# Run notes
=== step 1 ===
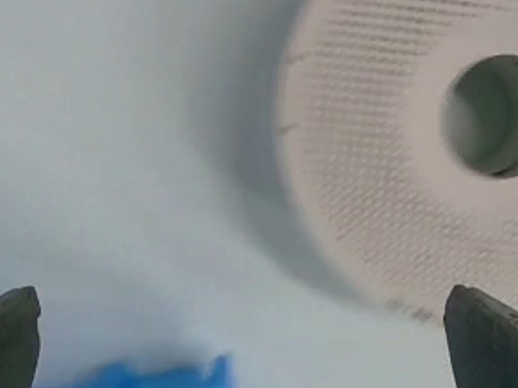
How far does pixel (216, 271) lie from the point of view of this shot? 38.1 cm.
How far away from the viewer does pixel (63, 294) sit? 38.2 cm.
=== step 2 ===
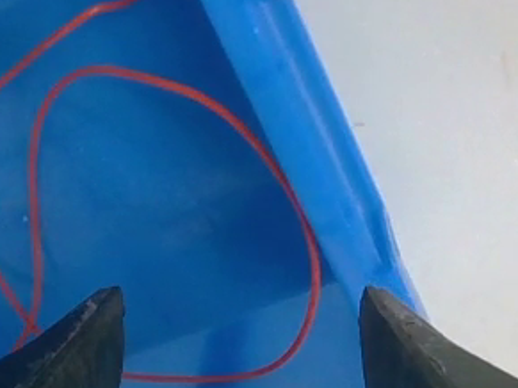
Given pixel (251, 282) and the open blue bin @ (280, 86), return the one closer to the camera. The open blue bin @ (280, 86).
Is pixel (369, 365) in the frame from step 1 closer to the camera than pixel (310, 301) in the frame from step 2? No.
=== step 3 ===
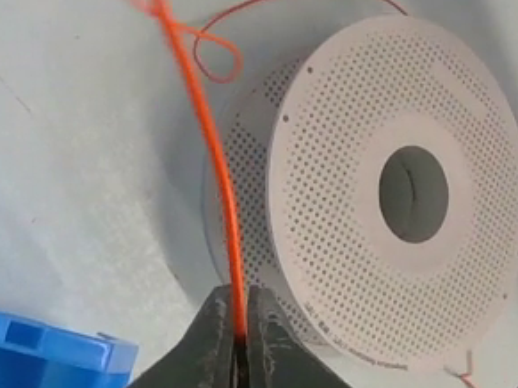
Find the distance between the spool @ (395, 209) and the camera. 41.5 cm.
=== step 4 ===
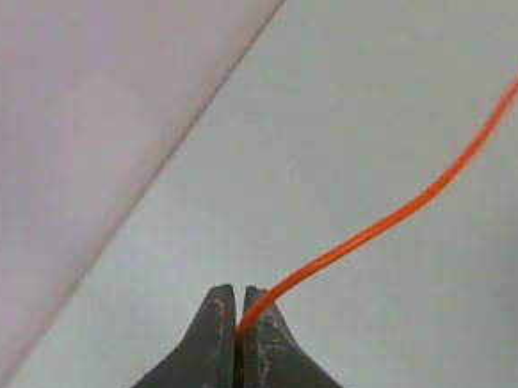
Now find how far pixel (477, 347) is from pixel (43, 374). 40.1 cm.
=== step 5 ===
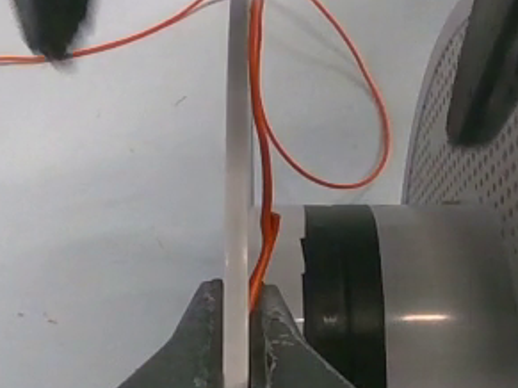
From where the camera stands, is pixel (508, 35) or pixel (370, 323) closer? Pixel (508, 35).
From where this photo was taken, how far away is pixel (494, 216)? 17.2 cm.
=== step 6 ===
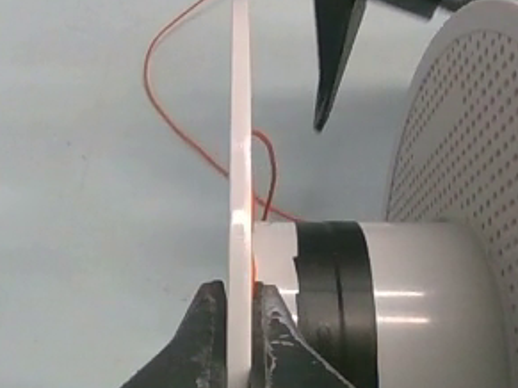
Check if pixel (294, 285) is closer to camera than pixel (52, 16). Yes.
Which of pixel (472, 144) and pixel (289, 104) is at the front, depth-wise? Pixel (472, 144).
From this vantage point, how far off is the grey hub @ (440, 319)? 16.4 cm.
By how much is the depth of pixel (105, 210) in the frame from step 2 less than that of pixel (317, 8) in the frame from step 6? 11.0 cm.
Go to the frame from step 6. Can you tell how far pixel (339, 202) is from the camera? 48.6 cm.
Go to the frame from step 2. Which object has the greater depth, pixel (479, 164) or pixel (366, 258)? Pixel (479, 164).
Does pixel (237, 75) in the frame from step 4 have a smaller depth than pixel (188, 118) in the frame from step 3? No.
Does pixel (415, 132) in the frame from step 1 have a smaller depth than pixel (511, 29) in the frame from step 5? No.
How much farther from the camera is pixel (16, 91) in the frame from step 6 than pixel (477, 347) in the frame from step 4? 9.6 cm.
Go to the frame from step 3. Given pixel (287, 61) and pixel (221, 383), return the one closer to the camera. Pixel (221, 383).
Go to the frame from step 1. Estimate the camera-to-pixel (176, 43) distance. 36.5 cm.
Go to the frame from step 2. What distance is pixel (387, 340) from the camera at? 12.2 cm.
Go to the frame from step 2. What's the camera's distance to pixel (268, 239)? 23.1 cm.
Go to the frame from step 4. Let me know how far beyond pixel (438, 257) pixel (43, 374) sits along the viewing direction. 15.1 cm.
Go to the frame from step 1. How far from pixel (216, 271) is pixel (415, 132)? 13.7 cm.
